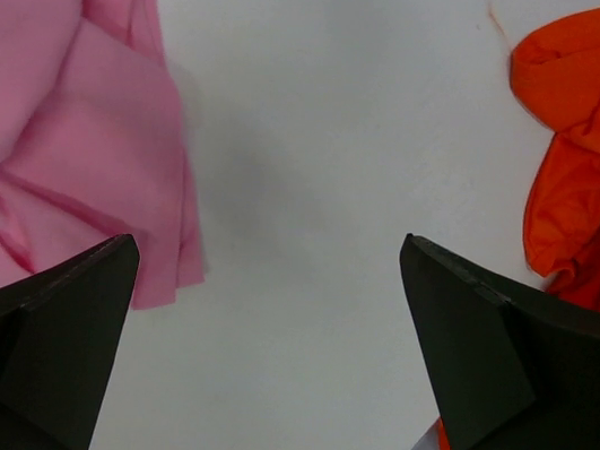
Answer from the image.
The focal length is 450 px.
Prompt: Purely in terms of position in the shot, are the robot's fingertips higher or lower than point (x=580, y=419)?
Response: Higher.

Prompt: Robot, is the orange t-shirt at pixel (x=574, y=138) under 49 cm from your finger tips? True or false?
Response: True.

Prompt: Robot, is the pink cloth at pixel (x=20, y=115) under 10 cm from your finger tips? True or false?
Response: False.

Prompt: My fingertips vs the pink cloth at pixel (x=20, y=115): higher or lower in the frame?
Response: Lower.

